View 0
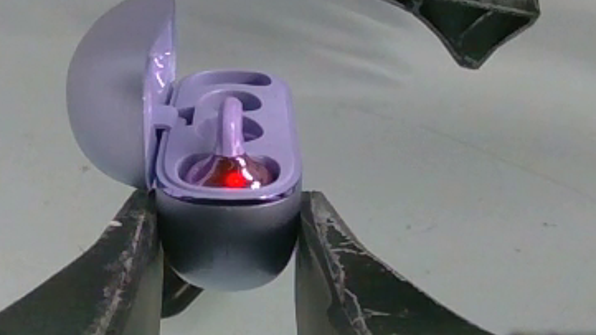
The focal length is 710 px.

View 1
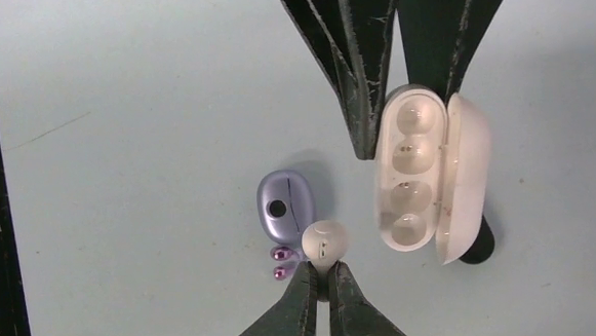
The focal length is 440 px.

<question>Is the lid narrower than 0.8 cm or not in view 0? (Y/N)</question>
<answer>N</answer>
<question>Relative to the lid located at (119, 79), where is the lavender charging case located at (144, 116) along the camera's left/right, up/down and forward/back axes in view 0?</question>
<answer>right: 0.5 cm / down: 0.6 cm / back: 0.1 cm</answer>
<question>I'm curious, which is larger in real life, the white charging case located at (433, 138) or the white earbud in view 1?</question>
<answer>the white charging case</answer>
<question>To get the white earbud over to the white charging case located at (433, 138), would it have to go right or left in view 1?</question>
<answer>right</answer>
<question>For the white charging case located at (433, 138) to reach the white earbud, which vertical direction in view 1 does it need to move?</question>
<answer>down</answer>
